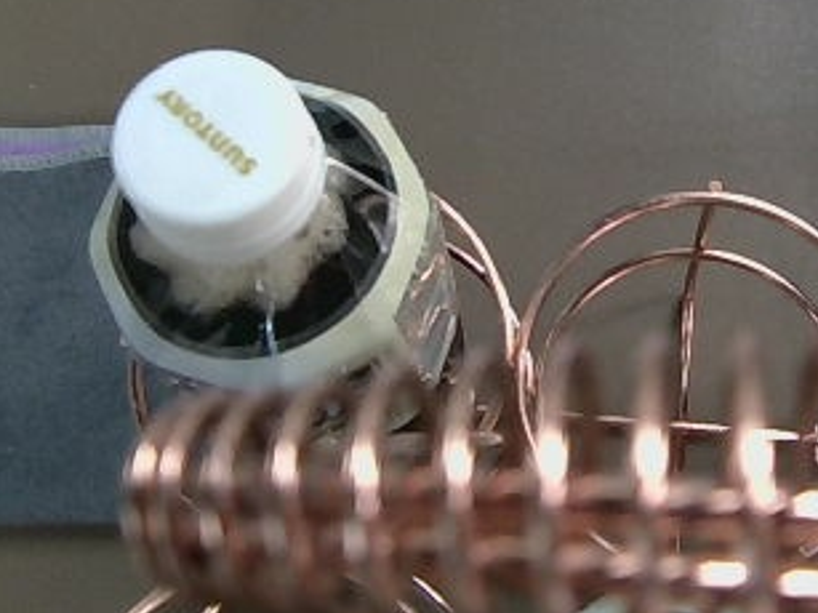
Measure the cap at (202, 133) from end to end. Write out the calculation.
Real size ≈ 3.2 cm
Opposite edges: (158, 70), (280, 242)
Size in the image = √((280 − 158)² + (242 − 70)²) = 211 px
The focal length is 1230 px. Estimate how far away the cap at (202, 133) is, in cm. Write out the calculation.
Distance from the camera = focal length × real size ÷ size in the image = 1230 × 3.2 ÷ 211 = 18.7 cm
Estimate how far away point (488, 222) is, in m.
0.404
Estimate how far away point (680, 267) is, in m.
0.395
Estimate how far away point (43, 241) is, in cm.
39.6
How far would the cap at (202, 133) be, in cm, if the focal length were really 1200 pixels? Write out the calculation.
Distance from the camera = focal length × real size ÷ size in the image = 1200 × 3.2 ÷ 211 = 18.2 cm
